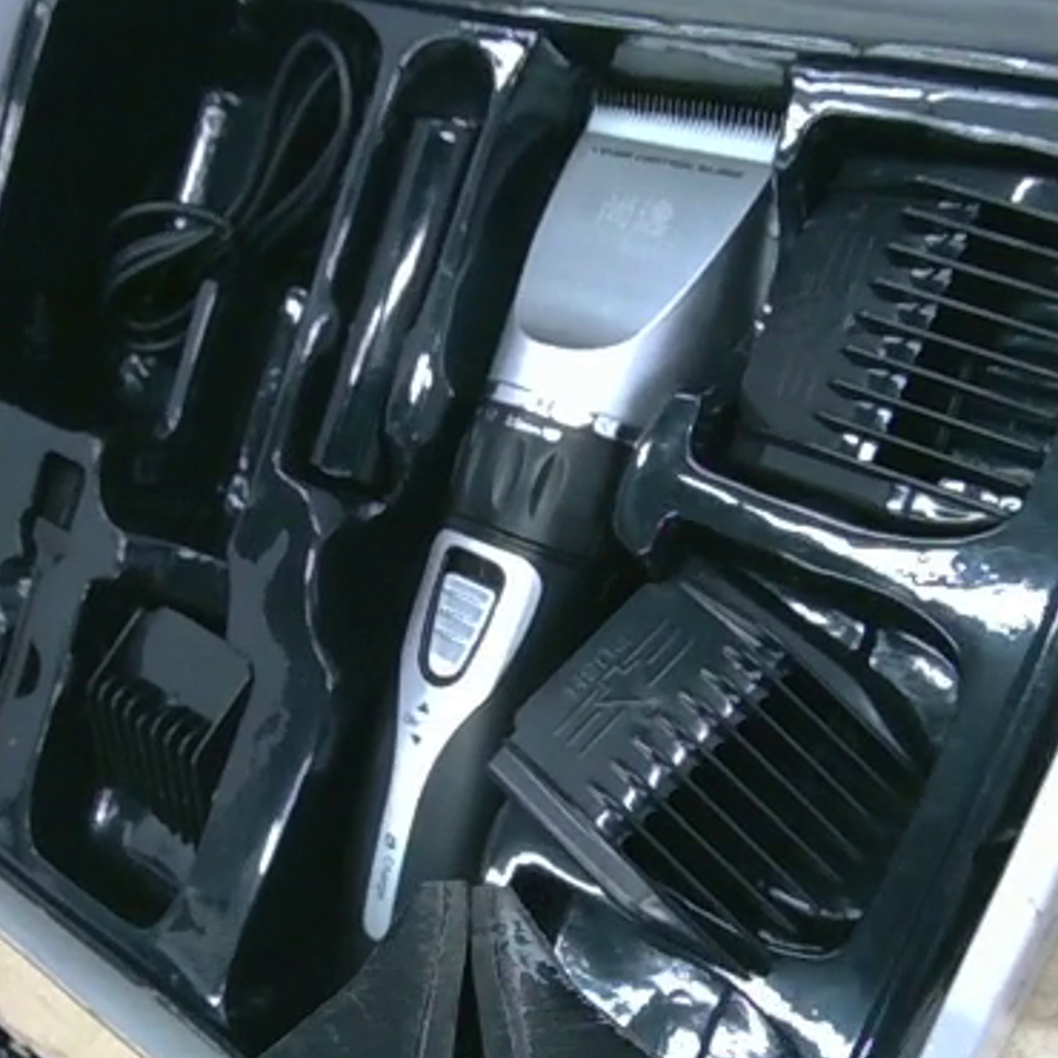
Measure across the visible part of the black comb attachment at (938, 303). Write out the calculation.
Physical size: about 5.0 cm
Edges: (858, 518), (990, 167)
Size in pixels = sqrt((990 - 858)^2 + (518 - 167)^2) = 375 px
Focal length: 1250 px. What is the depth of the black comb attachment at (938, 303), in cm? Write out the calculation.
Distance from the camera = focal length * physical size / size in pixels = 1250 * 5.0 / 375 = 16.7 cm
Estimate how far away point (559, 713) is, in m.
0.20
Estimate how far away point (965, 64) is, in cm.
16.6
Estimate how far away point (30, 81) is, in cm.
27.2
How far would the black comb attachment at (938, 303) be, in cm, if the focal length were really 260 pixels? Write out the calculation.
Distance from the camera = focal length * physical size / size in pixels = 260 * 5.0 / 375 = 3.5 cm
